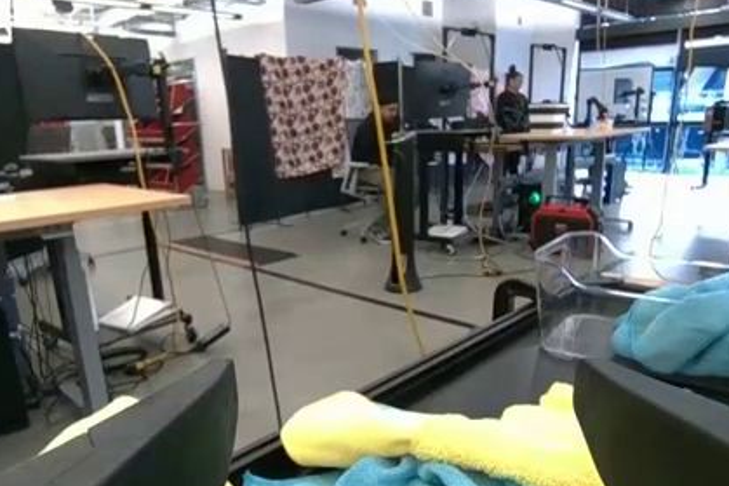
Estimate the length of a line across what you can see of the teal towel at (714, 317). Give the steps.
Real size ≈ 9.9 cm
Endpoints: (714, 277), (714, 378)
Size in the image = 378 − 277 = 101 px
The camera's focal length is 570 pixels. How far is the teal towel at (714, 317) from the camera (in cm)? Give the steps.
Depth = focal length × real size ÷ size in the image = 570 × 9.9 ÷ 101 = 55.9 cm
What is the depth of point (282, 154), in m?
5.050
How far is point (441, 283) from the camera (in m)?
3.665
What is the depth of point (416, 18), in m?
4.784
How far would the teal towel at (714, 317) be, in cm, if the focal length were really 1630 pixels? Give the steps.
Depth = focal length × real size ÷ size in the image = 1630 × 9.9 ÷ 101 = 159.8 cm
